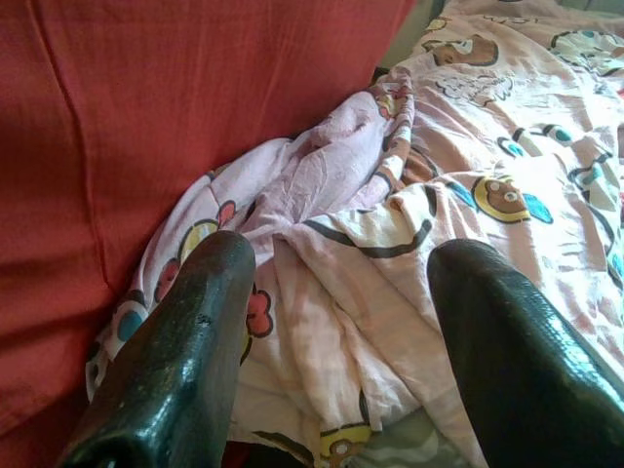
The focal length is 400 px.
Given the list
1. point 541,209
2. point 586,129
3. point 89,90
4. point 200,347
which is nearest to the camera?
point 200,347

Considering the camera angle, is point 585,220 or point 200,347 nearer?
point 200,347

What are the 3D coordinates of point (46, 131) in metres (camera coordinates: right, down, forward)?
(-0.139, -0.054, 0.207)

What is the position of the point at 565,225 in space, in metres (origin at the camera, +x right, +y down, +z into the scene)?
(0.307, -0.008, 0.461)

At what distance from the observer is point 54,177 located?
23.9cm

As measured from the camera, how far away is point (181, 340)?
0.198ft

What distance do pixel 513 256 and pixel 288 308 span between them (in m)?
0.243

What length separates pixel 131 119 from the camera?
258mm

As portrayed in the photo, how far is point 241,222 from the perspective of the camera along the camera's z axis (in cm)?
43.9

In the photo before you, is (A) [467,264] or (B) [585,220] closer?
(A) [467,264]

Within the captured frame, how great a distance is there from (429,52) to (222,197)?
68.1cm

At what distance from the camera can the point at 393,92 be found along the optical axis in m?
0.736

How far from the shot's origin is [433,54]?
2.849 ft

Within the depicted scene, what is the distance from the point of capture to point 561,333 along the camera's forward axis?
0.200 feet

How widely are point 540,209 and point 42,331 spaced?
526 millimetres

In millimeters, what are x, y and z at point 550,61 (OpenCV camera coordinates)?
(546, -384, 867)

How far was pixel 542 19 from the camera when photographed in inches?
41.60

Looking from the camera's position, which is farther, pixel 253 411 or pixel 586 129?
pixel 586 129

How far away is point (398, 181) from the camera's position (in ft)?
1.697

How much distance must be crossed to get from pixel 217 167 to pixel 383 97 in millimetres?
385

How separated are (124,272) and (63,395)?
0.391ft

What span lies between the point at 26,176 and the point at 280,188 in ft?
0.890

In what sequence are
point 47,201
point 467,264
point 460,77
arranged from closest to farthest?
point 467,264 < point 47,201 < point 460,77
